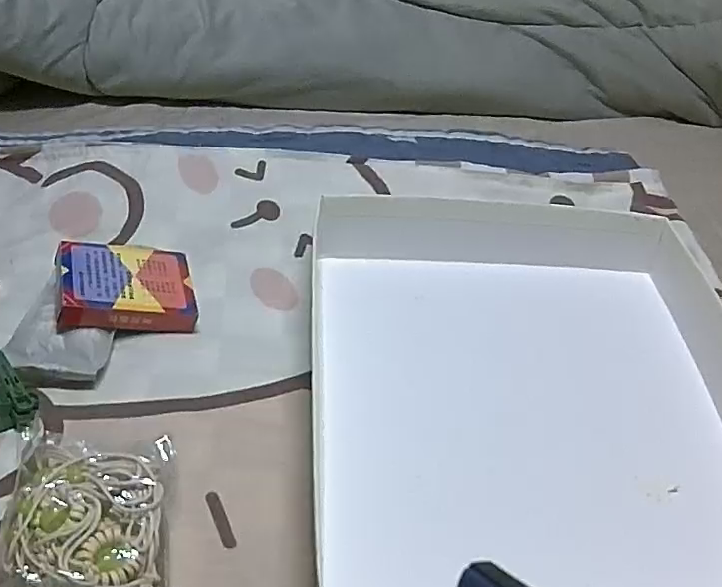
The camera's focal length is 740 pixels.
How much further from the camera does point (118, 41) appear to be than point (423, 444) in inches? Number only. Answer: 12.2
How much further from the camera does the red-and-blue card box located at (124, 285) appear to be than the green clothespin located at (0, 405) in inches? Number only. Answer: 2.9
How much further from the camera does point (398, 103) appear to be than point (359, 401) in inches? Number only. Answer: 13.0
How much further from the camera does point (228, 10) appear to be than point (421, 501) in inches? Number only. Answer: 14.2
Depth to point (715, 570), please. (Unit: inches) Number only. Answer: 13.8
The green clothespin located at (0, 405) and point (398, 103): distance in inches? Number only. Answer: 20.6
